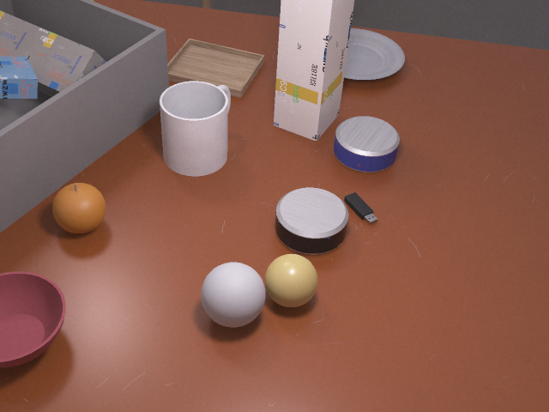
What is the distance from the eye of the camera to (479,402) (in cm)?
69.9

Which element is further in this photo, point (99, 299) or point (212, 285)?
point (99, 299)

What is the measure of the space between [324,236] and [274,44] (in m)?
0.469

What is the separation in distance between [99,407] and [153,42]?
1.581 feet

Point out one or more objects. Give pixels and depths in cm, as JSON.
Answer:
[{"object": "can", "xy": [366, 144], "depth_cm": 93.1}, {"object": "ball", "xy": [291, 281], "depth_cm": 73.6}, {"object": "mug", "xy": [195, 136], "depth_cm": 87.8}]

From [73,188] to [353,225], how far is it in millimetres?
333

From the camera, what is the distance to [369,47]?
116.6cm

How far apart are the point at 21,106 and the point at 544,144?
736mm

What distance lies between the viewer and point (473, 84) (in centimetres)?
111.0

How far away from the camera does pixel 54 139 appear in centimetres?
84.8

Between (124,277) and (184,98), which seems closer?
(124,277)

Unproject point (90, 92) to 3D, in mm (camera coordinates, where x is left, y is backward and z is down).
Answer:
(223, -870, -138)

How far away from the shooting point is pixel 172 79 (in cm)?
107.1

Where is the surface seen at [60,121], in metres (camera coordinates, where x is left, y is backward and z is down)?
(0.252, -0.844, -0.100)

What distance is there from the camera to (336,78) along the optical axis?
37.92 inches

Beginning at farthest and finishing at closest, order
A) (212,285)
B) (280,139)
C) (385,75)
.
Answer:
(385,75) > (280,139) > (212,285)

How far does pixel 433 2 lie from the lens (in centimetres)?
269.1

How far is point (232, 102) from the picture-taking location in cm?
104.3
